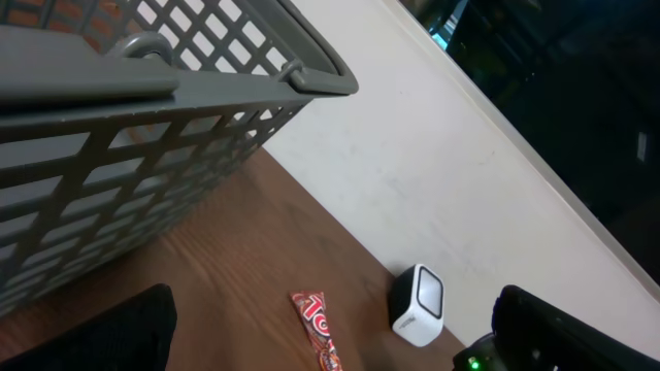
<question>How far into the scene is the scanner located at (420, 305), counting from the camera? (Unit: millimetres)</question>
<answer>I'd estimate 583 mm.</answer>
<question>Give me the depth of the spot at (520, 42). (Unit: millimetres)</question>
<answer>594 mm or so.</answer>
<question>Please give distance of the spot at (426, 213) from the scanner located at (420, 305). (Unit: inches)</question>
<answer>7.3 in or so.</answer>
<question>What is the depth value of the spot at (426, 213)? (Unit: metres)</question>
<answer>Approximately 0.680 m.</answer>
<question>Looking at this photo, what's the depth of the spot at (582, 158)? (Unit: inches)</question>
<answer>Estimated at 25.0 in.</answer>
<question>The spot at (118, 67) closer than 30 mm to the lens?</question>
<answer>No.</answer>
